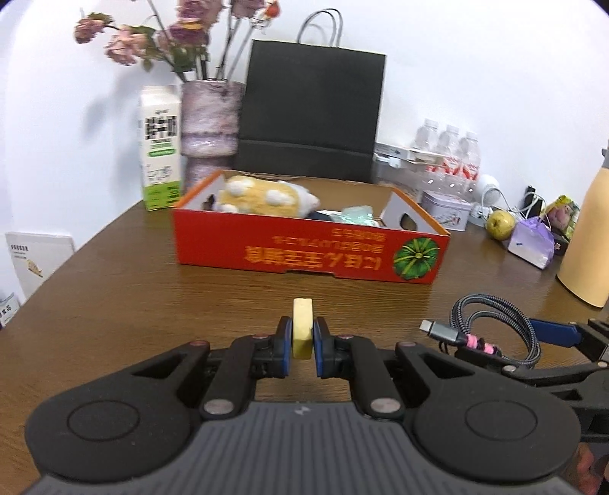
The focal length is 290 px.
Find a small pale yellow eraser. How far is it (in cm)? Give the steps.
Position in the image: (303, 306)
Opposite edges: (301, 359), (303, 298)
Apparent size = sqrt((303 - 301)**2 + (359 - 298)**2) = 61 px
Physical size ~ 3.1 cm
Depth = focal length * physical size / apparent size = 290 * 3.1 / 61 = 14.7 cm
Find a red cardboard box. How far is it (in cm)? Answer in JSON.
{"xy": [390, 253], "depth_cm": 31.6}
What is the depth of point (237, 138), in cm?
48.8
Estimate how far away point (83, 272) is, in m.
0.277
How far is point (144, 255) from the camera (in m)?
0.333
